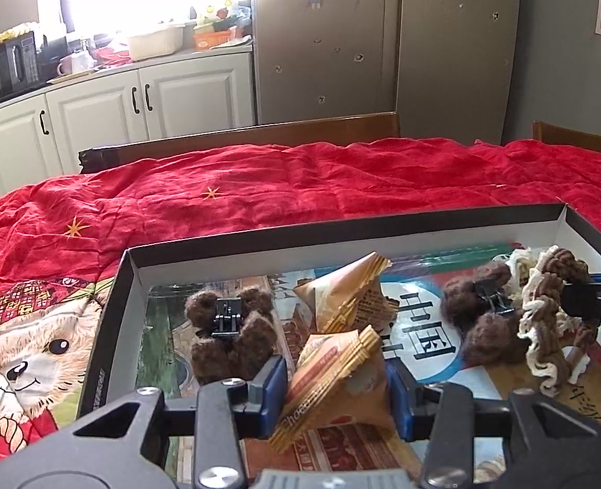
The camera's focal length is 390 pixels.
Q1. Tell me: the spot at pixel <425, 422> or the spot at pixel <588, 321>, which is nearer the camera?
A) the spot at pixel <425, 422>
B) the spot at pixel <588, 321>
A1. A)

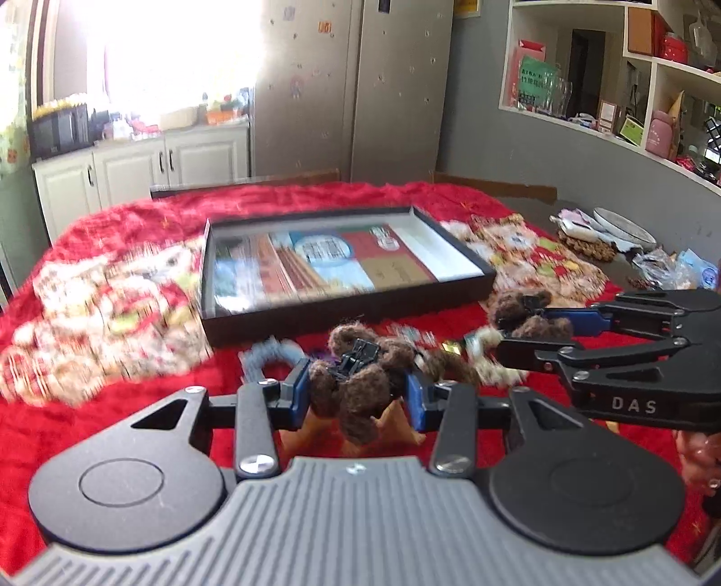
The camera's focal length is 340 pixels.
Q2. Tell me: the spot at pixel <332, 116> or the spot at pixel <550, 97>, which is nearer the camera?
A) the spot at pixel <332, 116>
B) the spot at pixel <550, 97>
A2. B)

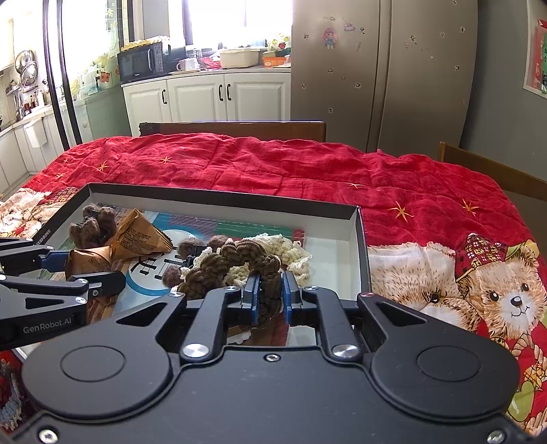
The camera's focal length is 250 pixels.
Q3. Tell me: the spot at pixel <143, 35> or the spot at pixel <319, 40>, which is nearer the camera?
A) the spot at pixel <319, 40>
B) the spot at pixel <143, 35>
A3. A)

